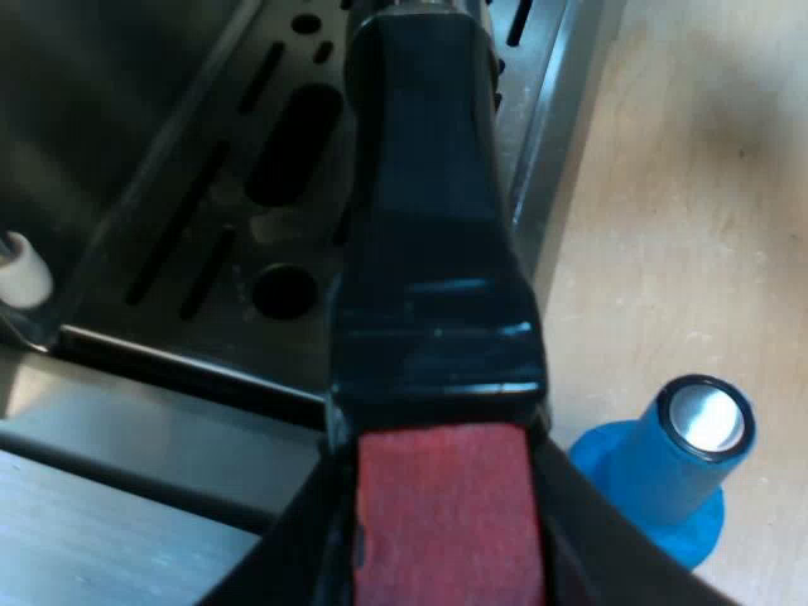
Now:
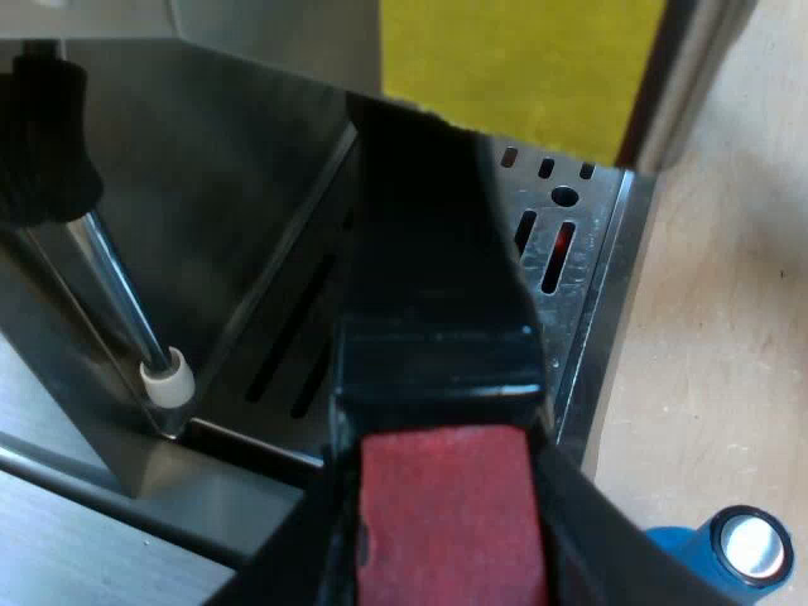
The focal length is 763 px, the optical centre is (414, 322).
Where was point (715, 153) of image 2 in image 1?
[665, 33]
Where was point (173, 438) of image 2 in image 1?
[45, 350]
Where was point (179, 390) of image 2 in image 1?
[32, 285]
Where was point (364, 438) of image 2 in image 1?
on the gripper
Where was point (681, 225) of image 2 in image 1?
[630, 109]
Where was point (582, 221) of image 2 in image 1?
[512, 92]
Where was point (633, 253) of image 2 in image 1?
[570, 123]
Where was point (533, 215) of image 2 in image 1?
hidden
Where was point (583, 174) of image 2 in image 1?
[513, 44]
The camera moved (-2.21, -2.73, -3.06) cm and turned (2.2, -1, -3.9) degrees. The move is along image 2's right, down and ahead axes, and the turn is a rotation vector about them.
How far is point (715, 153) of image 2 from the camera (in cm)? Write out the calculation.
Match in image 1: (665, 33)
Lens distortion: small
Without the rotation = (665, 33) rotated by (-2.2, 1, 3.9) degrees = (694, 82)
Parallax in y = 82 - 153 = -71 px
Pixels from centre = 82 - 322 = -240 px
Depth = (focal length × move down - pixels from centre × move ahead) / parallax = (763 × (-2.73) - (-240) × (-3.06)) / (-71) = (-2082.99 - 734.4) / (-71) = -2817.39 / (-71) = 39.7 cm
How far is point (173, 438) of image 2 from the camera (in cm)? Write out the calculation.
Match in image 1: (45, 350)
Lens distortion: small
Without the rotation = (45, 350) rotated by (-2.2, 1, 3.9) degrees = (59, 354)
Parallax in x = 59 - 173 = -114 px
Pixels from centre = 59 - 414 = -355 px
Depth = (focal length × move right - pixels from centre × move ahead) / parallax = (763 × (-2.21) - (-355) × (-3.06)) / (-114) = (-1686.23 - 1086.3) / (-114) = -2772.53 / (-114) = 24.3 cm
